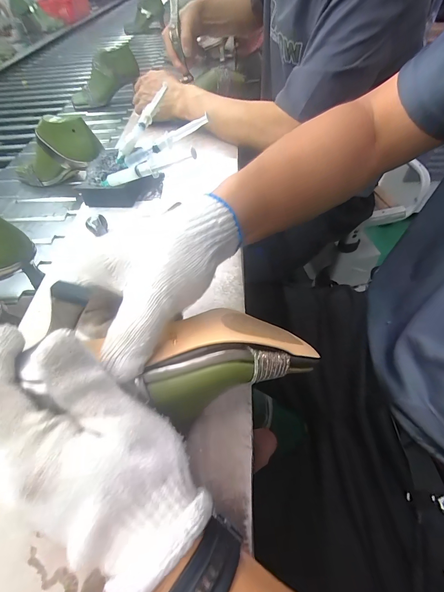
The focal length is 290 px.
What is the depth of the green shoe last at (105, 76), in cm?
87.9
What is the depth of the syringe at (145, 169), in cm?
40.6
